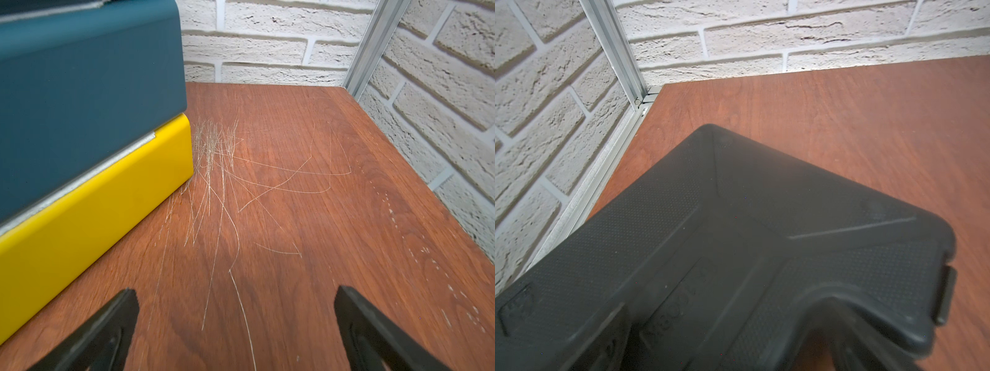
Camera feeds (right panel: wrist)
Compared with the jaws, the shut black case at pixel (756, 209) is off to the right.
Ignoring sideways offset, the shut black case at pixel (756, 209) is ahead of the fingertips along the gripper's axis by 4.7 centimeters.
